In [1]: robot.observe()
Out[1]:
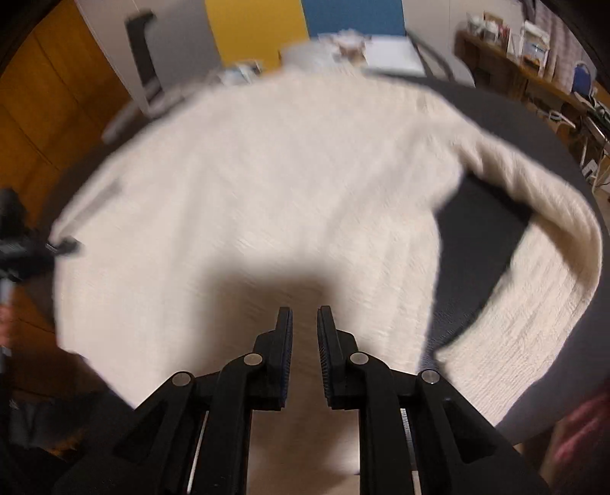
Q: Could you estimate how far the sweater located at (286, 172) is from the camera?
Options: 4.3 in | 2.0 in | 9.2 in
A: 9.2 in
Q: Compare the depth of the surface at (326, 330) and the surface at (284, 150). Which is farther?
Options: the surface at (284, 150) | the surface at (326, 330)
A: the surface at (284, 150)
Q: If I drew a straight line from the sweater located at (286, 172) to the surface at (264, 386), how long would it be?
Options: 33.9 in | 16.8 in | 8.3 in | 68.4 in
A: 8.3 in
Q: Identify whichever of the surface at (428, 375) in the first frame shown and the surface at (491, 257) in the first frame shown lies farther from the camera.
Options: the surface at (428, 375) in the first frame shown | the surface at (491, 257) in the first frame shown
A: the surface at (491, 257) in the first frame shown
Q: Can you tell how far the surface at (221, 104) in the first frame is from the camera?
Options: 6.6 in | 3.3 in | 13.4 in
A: 13.4 in
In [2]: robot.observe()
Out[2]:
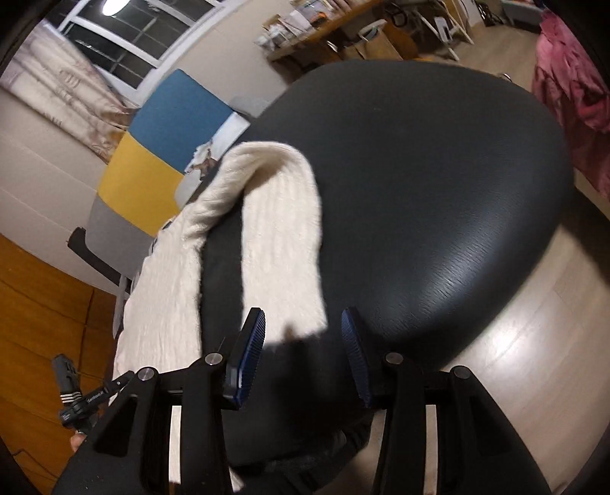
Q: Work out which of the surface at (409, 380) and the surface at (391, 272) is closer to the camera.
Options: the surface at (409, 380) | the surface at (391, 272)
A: the surface at (409, 380)
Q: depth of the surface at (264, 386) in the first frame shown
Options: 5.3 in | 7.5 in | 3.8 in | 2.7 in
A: 2.7 in
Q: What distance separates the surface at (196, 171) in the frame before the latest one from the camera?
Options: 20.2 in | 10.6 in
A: 10.6 in
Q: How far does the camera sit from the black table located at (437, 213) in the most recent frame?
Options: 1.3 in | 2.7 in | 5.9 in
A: 5.9 in
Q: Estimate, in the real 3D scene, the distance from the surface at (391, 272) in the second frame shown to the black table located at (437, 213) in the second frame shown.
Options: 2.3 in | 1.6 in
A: 2.3 in
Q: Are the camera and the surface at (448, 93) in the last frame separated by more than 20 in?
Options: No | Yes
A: No
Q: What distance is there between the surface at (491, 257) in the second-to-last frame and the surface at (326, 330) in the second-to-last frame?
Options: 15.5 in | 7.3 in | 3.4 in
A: 7.3 in
